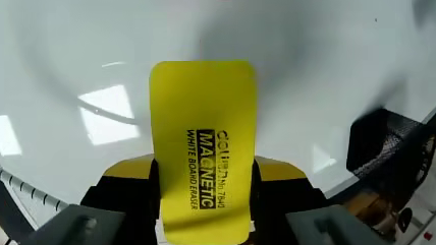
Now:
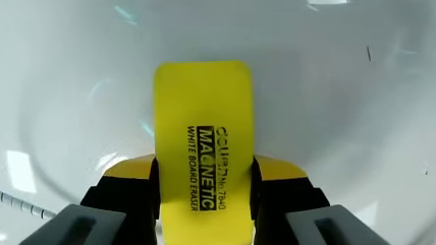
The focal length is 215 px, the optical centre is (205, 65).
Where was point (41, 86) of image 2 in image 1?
out of view
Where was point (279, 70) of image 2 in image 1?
out of view
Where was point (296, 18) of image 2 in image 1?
out of view
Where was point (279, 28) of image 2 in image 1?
out of view
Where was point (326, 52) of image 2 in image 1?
out of view
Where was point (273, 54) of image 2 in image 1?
out of view
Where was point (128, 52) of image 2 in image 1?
out of view
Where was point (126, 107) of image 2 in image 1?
out of view
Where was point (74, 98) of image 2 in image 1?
out of view
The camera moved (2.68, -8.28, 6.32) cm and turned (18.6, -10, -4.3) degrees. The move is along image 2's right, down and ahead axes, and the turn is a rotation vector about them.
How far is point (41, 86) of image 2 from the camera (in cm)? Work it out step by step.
Same point in image 1: out of view, so can't triangulate
Depth by eye ≈ 13.9 cm
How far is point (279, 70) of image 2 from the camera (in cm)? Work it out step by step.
Same point in image 1: out of view, so can't triangulate
Depth by eye ≈ 13.0 cm
